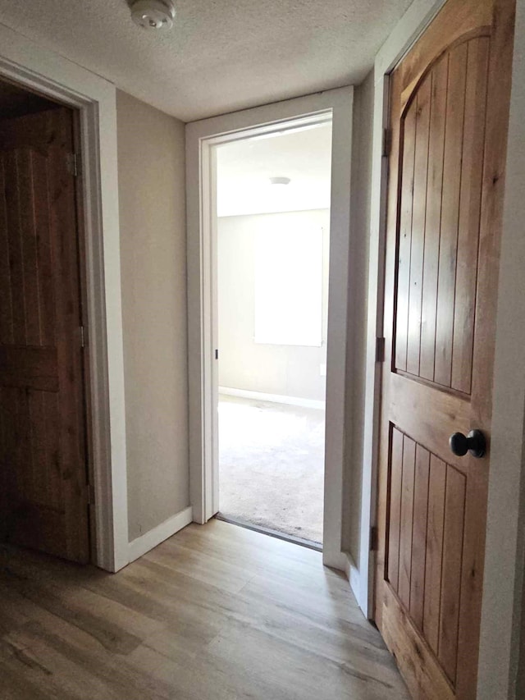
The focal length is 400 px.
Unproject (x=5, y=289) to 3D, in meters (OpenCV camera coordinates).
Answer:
(-1.31, -0.31, 2.06)

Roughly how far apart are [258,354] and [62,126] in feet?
12.8

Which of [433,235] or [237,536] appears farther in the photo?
[237,536]

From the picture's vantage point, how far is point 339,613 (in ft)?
5.67

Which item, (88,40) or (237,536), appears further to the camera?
(237,536)

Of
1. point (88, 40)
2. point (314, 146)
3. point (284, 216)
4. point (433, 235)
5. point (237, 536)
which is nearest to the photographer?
point (433, 235)

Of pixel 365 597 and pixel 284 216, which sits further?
pixel 284 216

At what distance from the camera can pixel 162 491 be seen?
2.25 m

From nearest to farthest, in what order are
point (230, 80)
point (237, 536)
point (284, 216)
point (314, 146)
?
point (230, 80), point (237, 536), point (314, 146), point (284, 216)

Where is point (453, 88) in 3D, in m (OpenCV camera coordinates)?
(0.53, -0.72, 1.11)

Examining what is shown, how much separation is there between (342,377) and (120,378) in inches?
42.0

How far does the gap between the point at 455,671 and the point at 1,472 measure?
7.47 feet

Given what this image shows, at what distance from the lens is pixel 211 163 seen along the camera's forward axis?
229 centimetres

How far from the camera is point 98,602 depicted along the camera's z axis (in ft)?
5.84

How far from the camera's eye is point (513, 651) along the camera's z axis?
82 centimetres

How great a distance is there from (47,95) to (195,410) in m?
1.66

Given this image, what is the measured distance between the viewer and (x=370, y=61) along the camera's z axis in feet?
5.27

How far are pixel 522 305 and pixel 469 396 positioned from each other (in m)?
0.33

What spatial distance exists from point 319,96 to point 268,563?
2284 millimetres

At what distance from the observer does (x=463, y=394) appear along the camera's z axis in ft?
3.53

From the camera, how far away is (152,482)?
7.16 feet

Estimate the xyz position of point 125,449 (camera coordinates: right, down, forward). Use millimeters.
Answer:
(-683, 496, 2014)

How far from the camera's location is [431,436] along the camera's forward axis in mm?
1220
